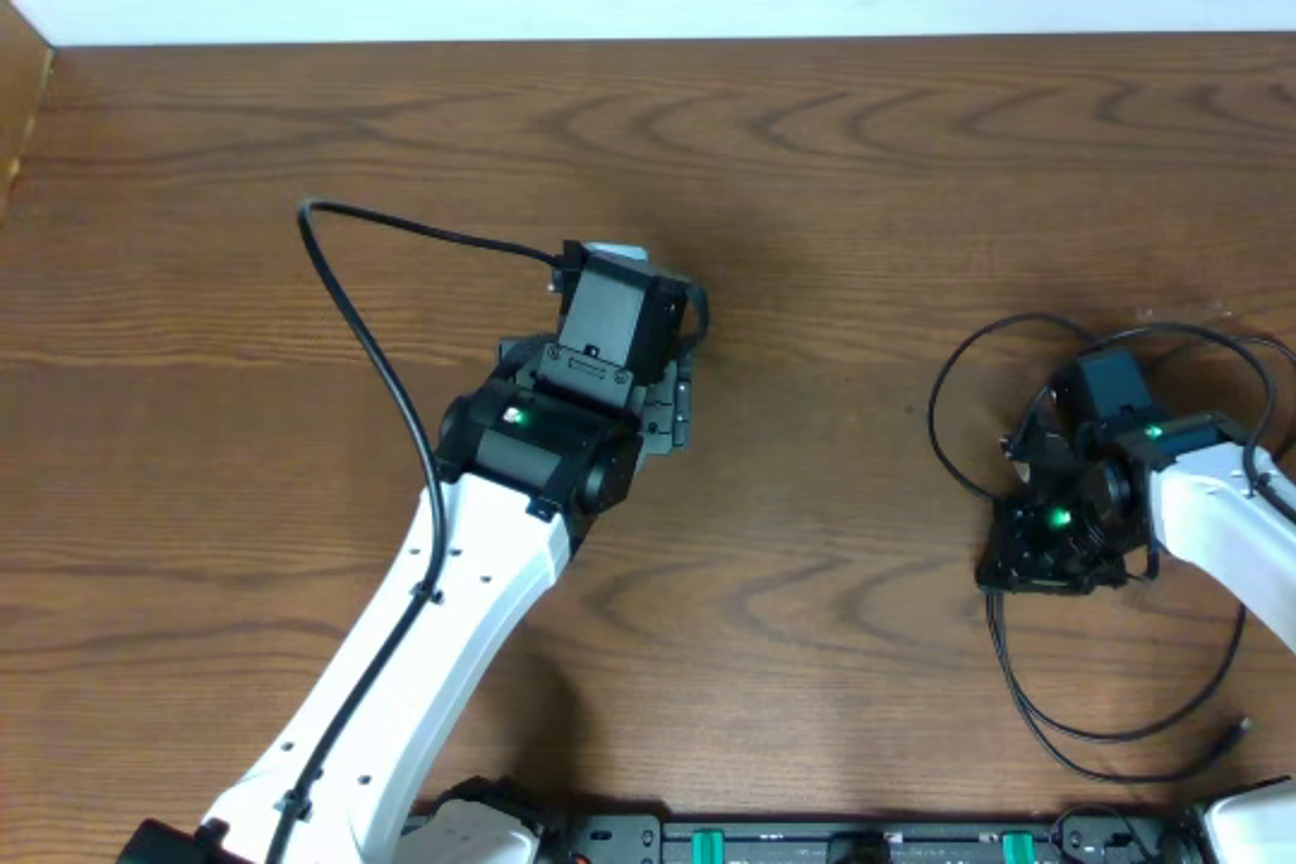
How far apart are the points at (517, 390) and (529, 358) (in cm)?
15.0
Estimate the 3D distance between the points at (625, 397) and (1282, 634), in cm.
34.3
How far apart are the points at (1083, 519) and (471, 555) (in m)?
0.447
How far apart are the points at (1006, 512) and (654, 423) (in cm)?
27.0
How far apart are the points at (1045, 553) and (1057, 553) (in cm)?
1.1
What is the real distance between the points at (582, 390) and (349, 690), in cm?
19.0
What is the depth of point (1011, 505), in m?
0.796
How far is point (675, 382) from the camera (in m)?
0.692
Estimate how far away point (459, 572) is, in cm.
47.0
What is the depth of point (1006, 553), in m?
0.780
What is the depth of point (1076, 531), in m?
0.752
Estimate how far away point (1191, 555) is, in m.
0.606
